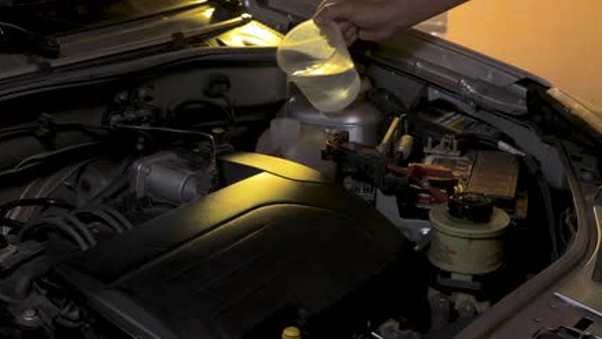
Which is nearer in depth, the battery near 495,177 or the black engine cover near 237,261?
The black engine cover
